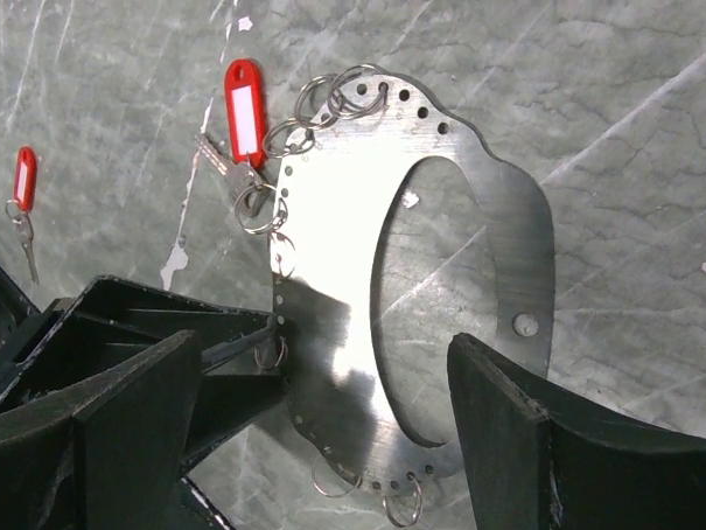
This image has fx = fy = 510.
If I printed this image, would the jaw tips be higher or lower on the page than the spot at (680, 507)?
higher
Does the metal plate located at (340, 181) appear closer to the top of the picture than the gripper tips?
yes
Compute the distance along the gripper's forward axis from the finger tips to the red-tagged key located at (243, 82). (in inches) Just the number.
5.2
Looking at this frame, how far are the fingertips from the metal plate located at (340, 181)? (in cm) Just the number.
8.5
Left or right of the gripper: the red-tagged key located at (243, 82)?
left
